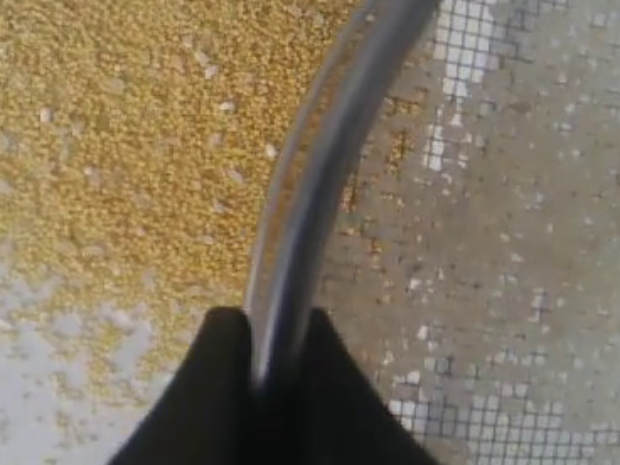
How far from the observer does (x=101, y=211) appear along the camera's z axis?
22.2 cm

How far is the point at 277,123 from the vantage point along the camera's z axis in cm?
23.8

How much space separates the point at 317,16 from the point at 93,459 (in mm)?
139

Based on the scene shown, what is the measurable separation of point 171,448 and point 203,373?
0.015 m

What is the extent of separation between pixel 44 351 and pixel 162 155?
0.199 feet

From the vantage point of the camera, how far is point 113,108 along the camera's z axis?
221 millimetres

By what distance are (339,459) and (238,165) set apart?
161 millimetres

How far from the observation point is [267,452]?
9.9 centimetres

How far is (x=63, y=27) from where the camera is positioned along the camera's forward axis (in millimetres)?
215

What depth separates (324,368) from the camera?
9.9cm

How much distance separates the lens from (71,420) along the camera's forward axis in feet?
0.738

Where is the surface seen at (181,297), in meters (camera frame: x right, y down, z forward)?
(-0.036, 0.018, 0.233)

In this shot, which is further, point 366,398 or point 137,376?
point 137,376

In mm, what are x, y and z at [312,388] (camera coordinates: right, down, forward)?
(0, 17, 94)

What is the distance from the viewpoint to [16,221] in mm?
215

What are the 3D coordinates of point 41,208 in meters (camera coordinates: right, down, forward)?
(-0.071, -0.006, 0.216)

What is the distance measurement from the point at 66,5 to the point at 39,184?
49mm

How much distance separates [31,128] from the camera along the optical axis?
21.3cm

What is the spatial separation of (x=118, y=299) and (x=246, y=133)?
58mm
